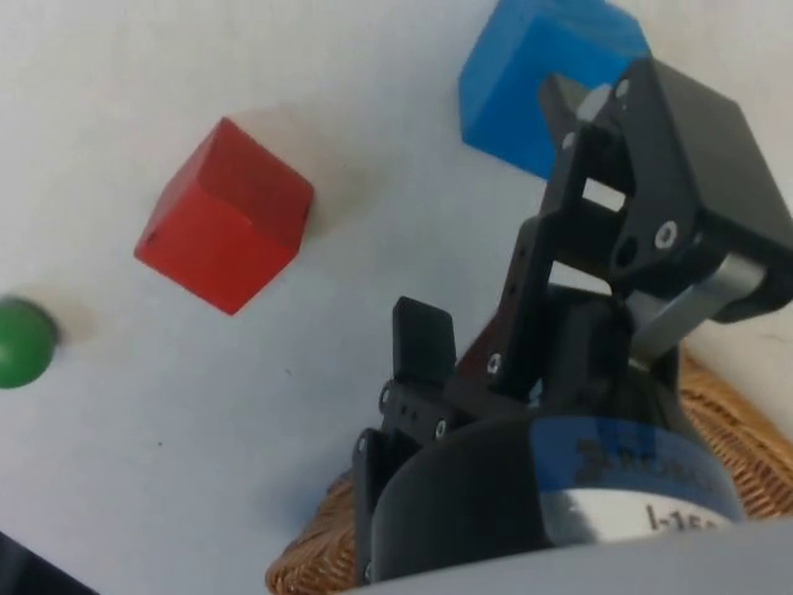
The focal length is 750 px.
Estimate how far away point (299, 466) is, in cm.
48.6
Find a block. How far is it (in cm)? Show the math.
Pixel: (227, 223)
Edges: (181, 284), (278, 160)
Size in pixels = sqrt((278 - 181)^2 + (284 - 160)^2) = 157 px
True size: about 6.7 cm
Distance from the camera = focal length * true size / size in pixels = 750 * 6.7 / 157 = 32.0 cm
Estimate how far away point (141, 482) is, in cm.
50.7
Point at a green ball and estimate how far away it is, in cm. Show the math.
Pixel: (29, 331)
Edges: (29, 303), (29, 382)
Size in pixels = 382 - 303 = 79 px
True size: about 4.0 cm
Distance from the camera = focal length * true size / size in pixels = 750 * 4.0 / 79 = 38.0 cm
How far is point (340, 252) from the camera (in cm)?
36.4
